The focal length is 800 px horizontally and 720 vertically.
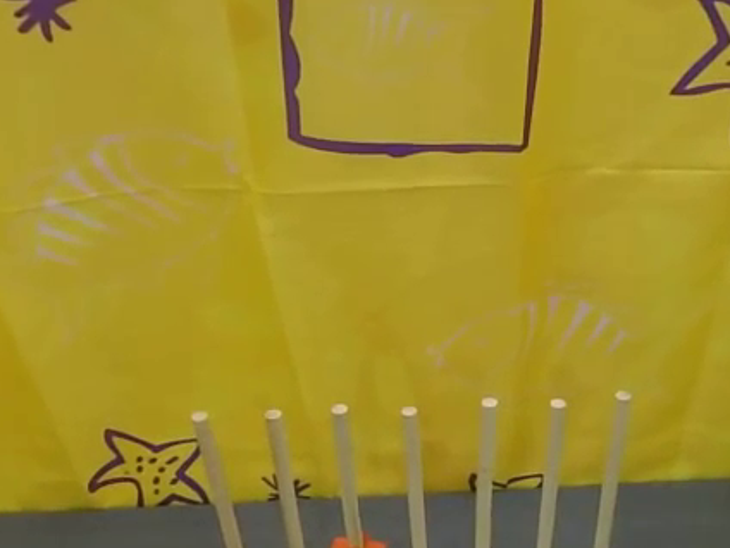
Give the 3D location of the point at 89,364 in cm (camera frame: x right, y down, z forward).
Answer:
(-19.9, 7.5, 60.3)

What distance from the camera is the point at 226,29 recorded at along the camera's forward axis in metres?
0.492

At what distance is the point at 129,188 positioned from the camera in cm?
53.5

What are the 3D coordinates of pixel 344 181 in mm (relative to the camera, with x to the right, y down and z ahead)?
(-12, -63, 519)

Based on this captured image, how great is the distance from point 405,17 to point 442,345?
0.786 ft

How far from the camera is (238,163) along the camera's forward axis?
527 millimetres

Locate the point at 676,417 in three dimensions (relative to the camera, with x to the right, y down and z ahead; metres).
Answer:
(0.257, 0.131, 0.628)

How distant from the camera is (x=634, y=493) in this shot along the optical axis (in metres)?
0.657

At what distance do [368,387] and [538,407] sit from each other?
0.135 meters

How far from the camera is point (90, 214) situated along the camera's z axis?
21.33 inches

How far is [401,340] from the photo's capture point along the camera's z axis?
569 millimetres

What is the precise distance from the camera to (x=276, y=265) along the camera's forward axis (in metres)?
0.550

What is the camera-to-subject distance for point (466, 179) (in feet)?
1.683

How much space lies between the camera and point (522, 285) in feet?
1.782
